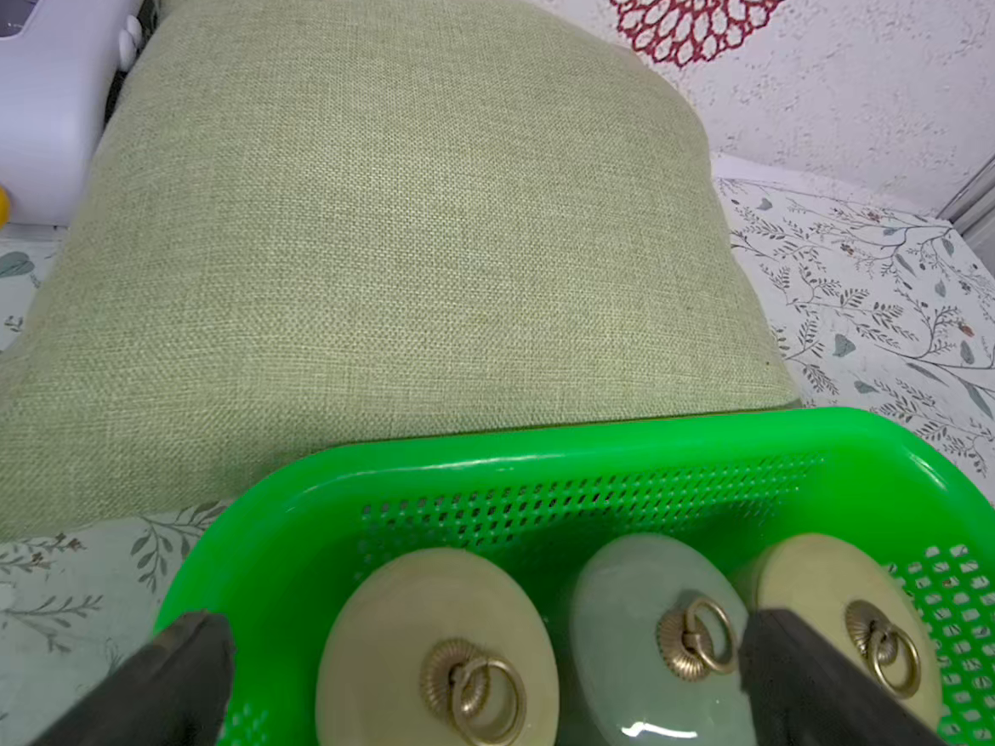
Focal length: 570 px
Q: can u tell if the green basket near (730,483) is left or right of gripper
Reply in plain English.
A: Measured against the claw, the green basket lies right.
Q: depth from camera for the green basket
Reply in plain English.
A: The green basket has a depth from the camera of 28.0 cm.
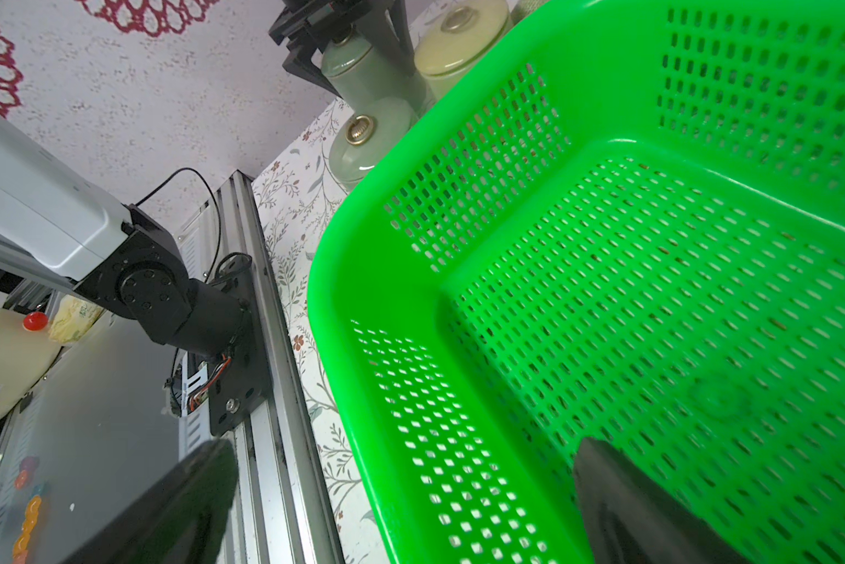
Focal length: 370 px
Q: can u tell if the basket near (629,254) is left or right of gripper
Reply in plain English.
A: Measured against the claw, the basket lies right.
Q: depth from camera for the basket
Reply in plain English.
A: The basket has a depth from the camera of 22.8 cm.
